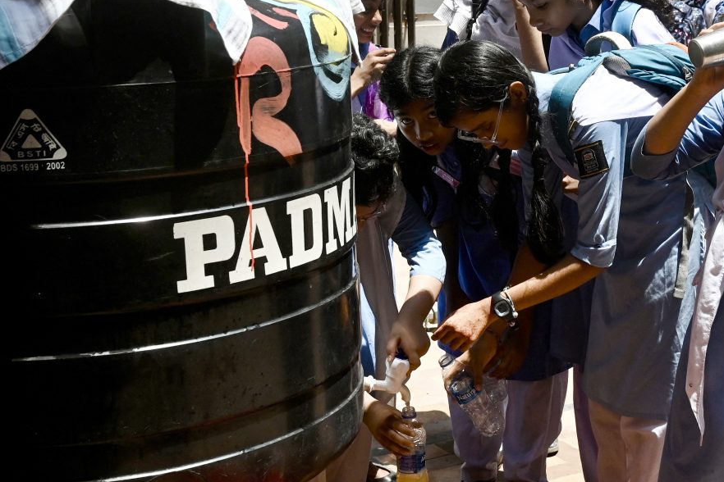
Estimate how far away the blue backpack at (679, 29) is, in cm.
414.5
